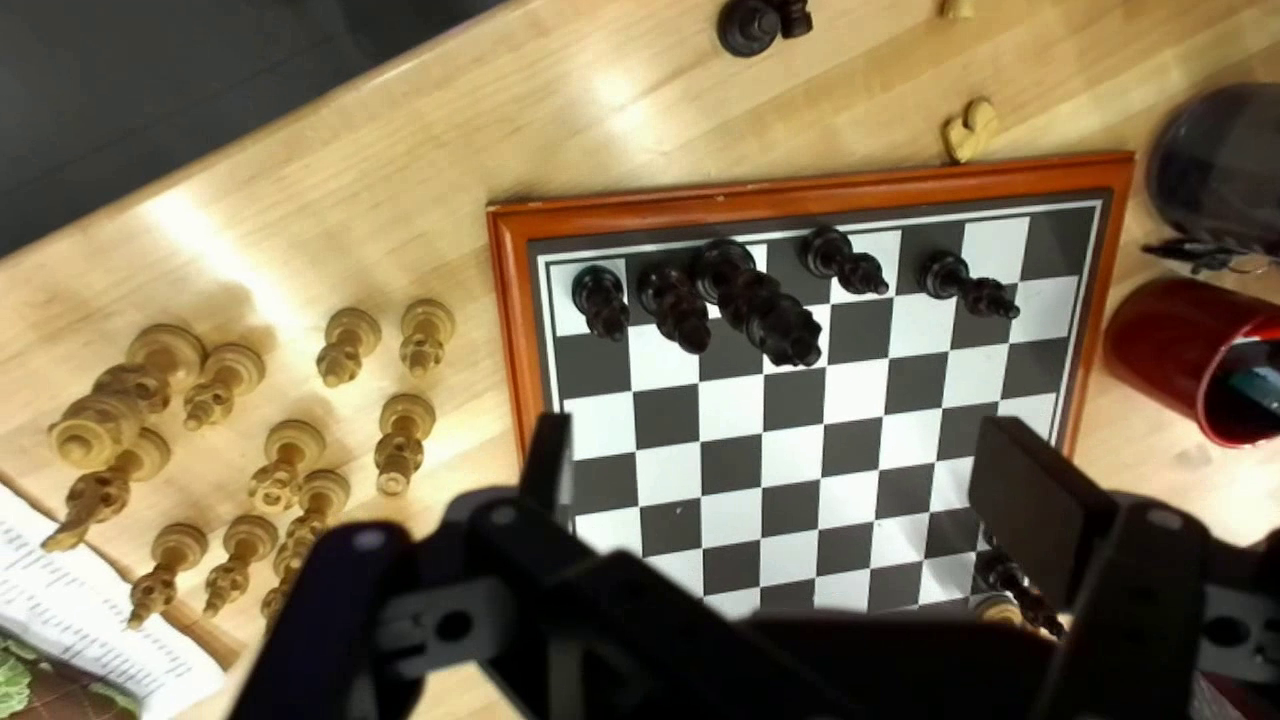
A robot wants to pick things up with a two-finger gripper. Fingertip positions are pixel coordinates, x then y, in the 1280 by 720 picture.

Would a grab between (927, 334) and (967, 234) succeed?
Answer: No

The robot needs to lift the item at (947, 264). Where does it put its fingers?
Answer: [[933, 335], [1016, 246]]

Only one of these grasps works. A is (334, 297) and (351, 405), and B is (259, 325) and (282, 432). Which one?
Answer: A

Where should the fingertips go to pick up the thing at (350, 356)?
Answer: [[337, 393], [350, 309]]

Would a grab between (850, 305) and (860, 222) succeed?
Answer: Yes

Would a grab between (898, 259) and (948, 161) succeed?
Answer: No

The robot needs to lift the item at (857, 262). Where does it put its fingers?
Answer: [[842, 312], [848, 215]]

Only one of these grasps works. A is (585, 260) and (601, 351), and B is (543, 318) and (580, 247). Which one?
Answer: A

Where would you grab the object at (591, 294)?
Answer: [[581, 353], [627, 256]]

